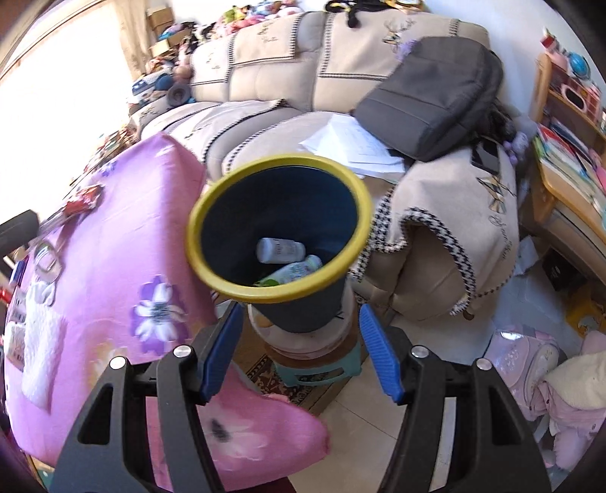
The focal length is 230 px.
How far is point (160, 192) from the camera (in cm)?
26.7
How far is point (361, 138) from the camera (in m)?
0.559
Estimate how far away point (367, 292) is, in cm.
82.3
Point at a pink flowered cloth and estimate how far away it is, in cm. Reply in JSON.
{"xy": [129, 297], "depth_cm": 17.3}
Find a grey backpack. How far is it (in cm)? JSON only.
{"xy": [428, 108], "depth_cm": 39.7}
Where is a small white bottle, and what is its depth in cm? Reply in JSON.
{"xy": [272, 250], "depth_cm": 40.9}
